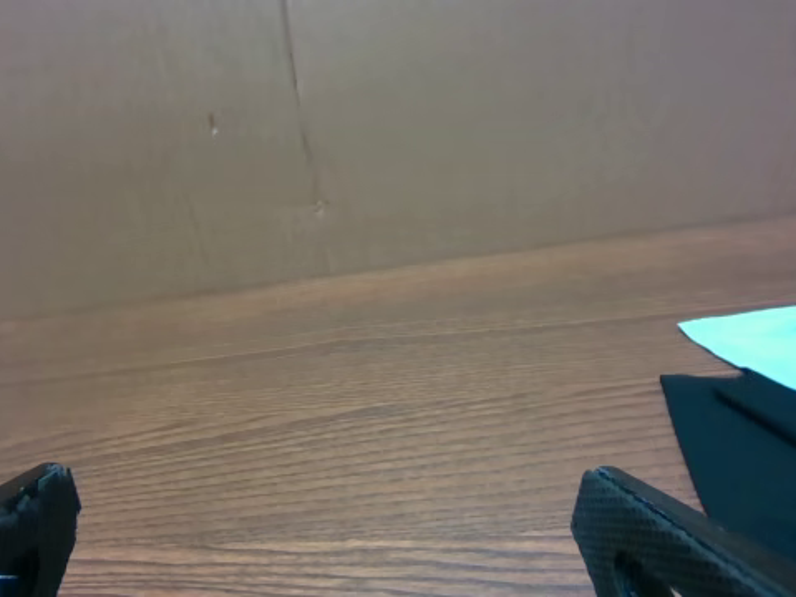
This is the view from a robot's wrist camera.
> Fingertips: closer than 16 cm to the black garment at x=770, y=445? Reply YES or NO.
NO
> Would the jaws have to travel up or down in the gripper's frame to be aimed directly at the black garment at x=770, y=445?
down
